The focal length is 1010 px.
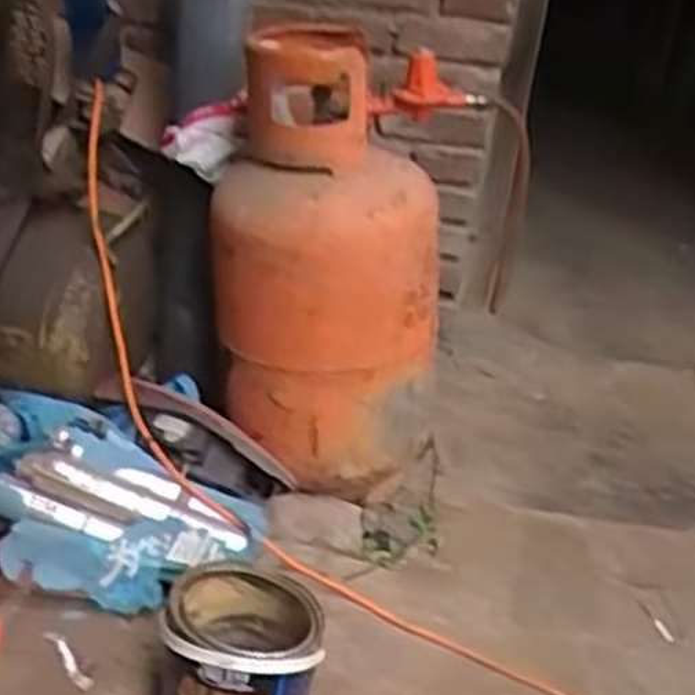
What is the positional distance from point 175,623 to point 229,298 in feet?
1.69

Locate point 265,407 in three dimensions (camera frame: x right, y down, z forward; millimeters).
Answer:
(-115, 84, 1416)

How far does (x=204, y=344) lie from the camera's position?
1.62 meters

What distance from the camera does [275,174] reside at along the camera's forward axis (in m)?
1.26

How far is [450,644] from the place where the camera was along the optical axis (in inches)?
49.05

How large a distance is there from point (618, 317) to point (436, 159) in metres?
0.60

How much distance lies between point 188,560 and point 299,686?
0.28 m

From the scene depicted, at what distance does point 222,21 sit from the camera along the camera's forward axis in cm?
160.4

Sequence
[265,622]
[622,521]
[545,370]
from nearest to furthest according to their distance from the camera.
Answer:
[265,622] → [622,521] → [545,370]

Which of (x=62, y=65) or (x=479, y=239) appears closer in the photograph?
(x=62, y=65)

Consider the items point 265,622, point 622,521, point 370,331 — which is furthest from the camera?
point 622,521

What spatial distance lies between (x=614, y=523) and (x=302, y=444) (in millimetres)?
488

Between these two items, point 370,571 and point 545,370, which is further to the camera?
point 545,370

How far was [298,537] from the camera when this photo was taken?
1.40 m

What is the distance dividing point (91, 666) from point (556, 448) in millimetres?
853

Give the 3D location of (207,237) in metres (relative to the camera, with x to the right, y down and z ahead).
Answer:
(-0.203, -0.159, 1.476)

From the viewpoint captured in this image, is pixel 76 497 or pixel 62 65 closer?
pixel 76 497

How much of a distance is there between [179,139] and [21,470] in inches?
20.57

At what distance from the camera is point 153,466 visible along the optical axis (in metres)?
1.31

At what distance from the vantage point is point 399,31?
1497 millimetres

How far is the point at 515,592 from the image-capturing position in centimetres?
135.4

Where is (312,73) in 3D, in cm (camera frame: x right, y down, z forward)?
(-4.8, -37.1, 138.7)

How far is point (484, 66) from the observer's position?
1.58 metres
